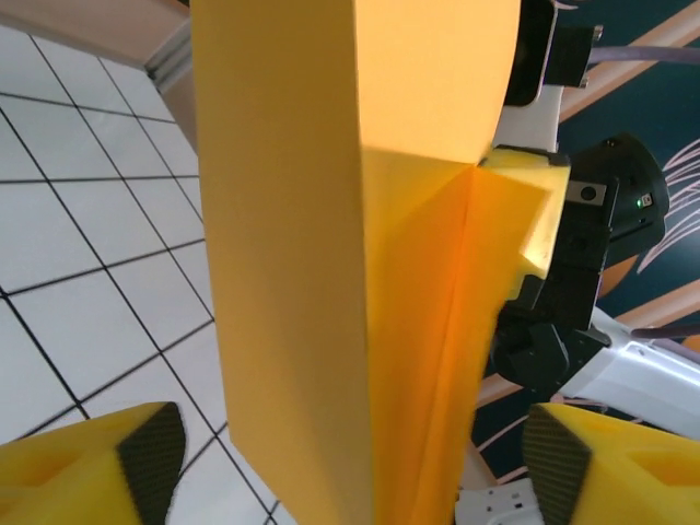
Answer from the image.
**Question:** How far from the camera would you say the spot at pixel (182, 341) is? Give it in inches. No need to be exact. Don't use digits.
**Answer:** Eighteen inches.

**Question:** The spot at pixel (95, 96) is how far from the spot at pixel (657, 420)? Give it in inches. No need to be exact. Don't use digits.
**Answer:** Twenty-seven inches.

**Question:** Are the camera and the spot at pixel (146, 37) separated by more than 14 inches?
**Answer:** Yes.

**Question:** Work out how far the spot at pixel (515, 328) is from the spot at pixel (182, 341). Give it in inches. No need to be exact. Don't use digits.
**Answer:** Thirteen inches.

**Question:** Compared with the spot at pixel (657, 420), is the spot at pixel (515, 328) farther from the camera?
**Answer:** No.

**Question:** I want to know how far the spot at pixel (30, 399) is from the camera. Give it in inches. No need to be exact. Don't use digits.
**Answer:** Twelve inches.

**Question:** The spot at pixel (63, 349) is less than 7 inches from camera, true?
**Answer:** No.

